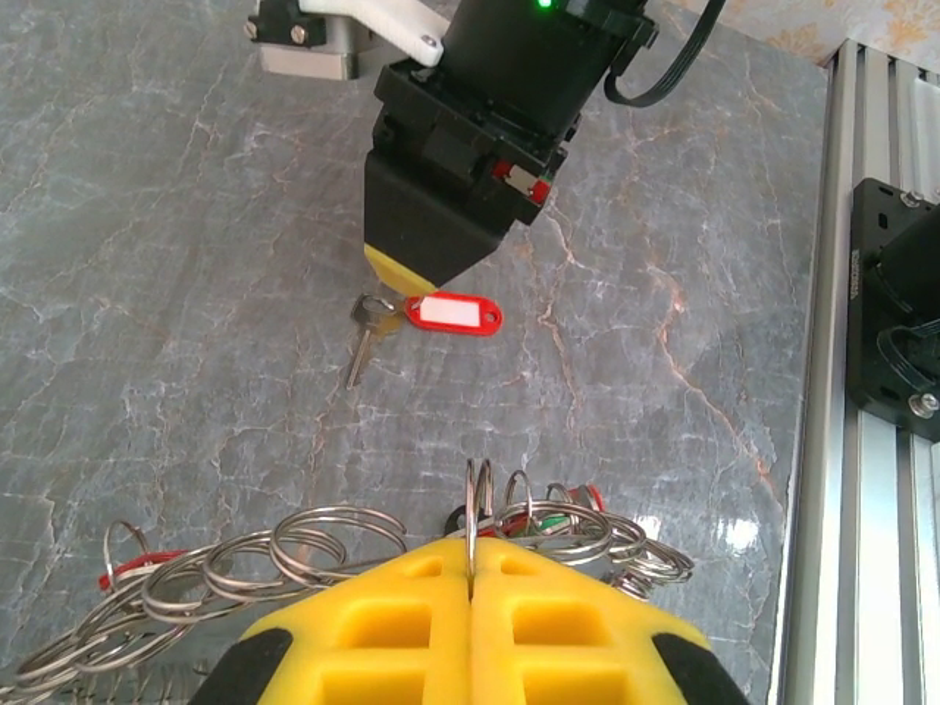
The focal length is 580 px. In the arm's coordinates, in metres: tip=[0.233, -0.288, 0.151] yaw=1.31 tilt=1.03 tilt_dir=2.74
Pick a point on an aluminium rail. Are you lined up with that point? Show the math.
Aluminium rail: at (824, 441)
Spot straight below the gripper: (389, 649)
Error right in the image ≈ 0.218 m
Error up in the image ≈ 0.100 m
Image right, in the arm's axes = (cos(yaw), sin(yaw)) = (cos(1.31), sin(1.31)) = (0.258, 0.966)
Image up, in the arm's axes = (-sin(yaw), cos(yaw)) = (-0.966, 0.258)
Move = error right × image right + error up × image up = 0.218 × (0.258, 0.966) + 0.100 × (-0.966, 0.258) = (-0.040, 0.236) m
New position = tip + move = (0.233, -0.288) + (-0.040, 0.236) = (0.193, -0.052) m
Distance to move = √((-0.040)² + 0.236²) = 0.239 m
Lined up (within 0.02 m)? 0.239 ≥ 0.02, so no
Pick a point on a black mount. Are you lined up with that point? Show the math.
Black mount: at (895, 309)
Spot straight below the gripper: (389, 649)
Error right in the image ≈ 0.280 m
Error up in the image ≈ 0.179 m
Image right, in the arm's axes = (cos(yaw), sin(yaw)) = (cos(1.31), sin(1.31)) = (0.258, 0.966)
Image up, in the arm's axes = (-sin(yaw), cos(yaw)) = (-0.966, 0.258)
Move = error right × image right + error up × image up = 0.280 × (0.258, 0.966) + 0.179 × (-0.966, 0.258) = (-0.101, 0.317) m
New position = tip + move = (0.233, -0.288) + (-0.101, 0.317) = (0.132, 0.029) m
Distance to move = √((-0.101)² + 0.317²) = 0.333 m
Lined up (within 0.02 m)? 0.333 ≥ 0.02, so no
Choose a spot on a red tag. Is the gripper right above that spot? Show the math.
Red tag: at (453, 312)
Spot straight below the gripper: (389, 649)
Error right in the image ≈ 0.020 m
Error up in the image ≈ 0.148 m
Image right, in the arm's axes = (cos(yaw), sin(yaw)) = (cos(1.31), sin(1.31)) = (0.258, 0.966)
Image up, in the arm's axes = (-sin(yaw), cos(yaw)) = (-0.966, 0.258)
Move = error right × image right + error up × image up = 0.020 × (0.258, 0.966) + 0.148 × (-0.966, 0.258) = (-0.138, 0.058) m
New position = tip + move = (0.233, -0.288) + (-0.138, 0.058) = (0.095, -0.230) m
Distance to move = √((-0.138)² + 0.058²) = 0.150 m
Lined up (within 0.02 m)? 0.150 ≥ 0.02, so no
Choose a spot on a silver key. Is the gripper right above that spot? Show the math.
Silver key: at (366, 332)
Spot straight below the gripper: (389, 649)
Error right in the image ≈ -0.020 m
Error up in the image ≈ 0.134 m
Image right, in the arm's axes = (cos(yaw), sin(yaw)) = (cos(1.31), sin(1.31)) = (0.258, 0.966)
Image up, in the arm's axes = (-sin(yaw), cos(yaw)) = (-0.966, 0.258)
Move = error right × image right + error up × image up = -0.020 × (0.258, 0.966) + 0.134 × (-0.966, 0.258) = (-0.135, 0.015) m
New position = tip + move = (0.233, -0.288) + (-0.135, 0.015) = (0.098, -0.273) m
Distance to move = √((-0.135)² + 0.015²) = 0.136 m
Lined up (within 0.02 m)? 0.136 ≥ 0.02, so no
